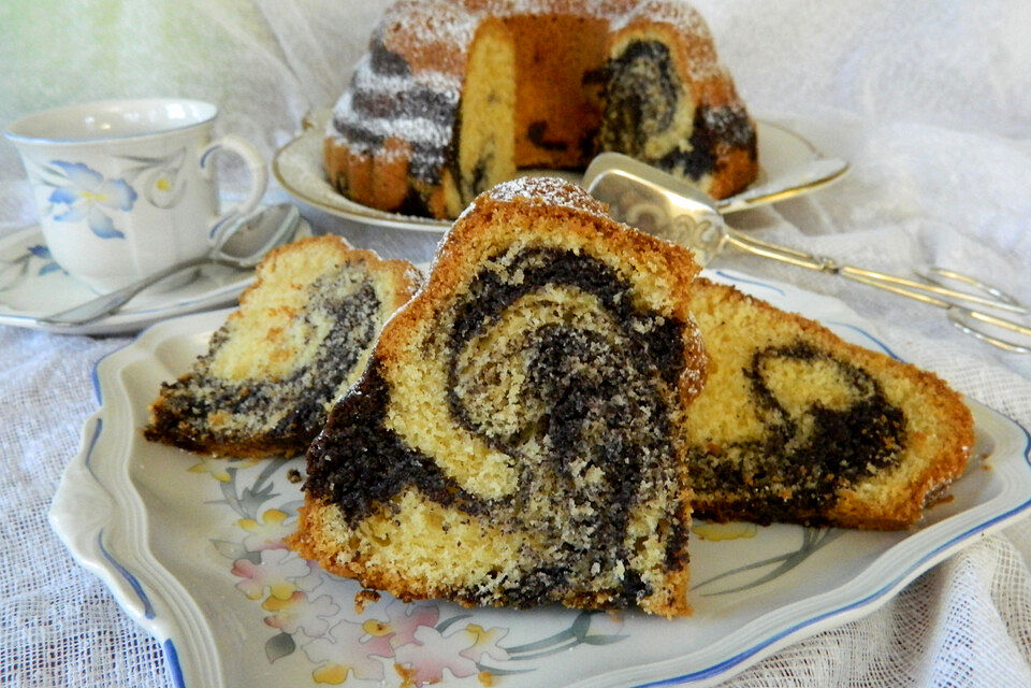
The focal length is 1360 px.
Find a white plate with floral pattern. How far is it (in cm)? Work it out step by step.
Pixel: (770, 184)
Edges: (280, 180), (847, 167)
Apparent size = sqrt((847 - 280)**2 + (180 - 167)**2) = 567 px
Actual size ~ 29.4 cm
Depth = focal length * actual size / apparent size = 1360 * 29.4 / 567 = 70.5 cm
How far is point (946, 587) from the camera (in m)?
0.415
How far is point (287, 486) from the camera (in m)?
0.458
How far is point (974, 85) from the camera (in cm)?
87.3
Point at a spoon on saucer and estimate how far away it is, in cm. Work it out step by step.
Pixel: (220, 255)
Edges: (44, 324), (300, 216)
Apparent size = sqrt((300 - 44)**2 + (324 - 216)**2) = 278 px
Actual size ~ 13.2 cm
Depth = focal length * actual size / apparent size = 1360 * 13.2 / 278 = 64.6 cm
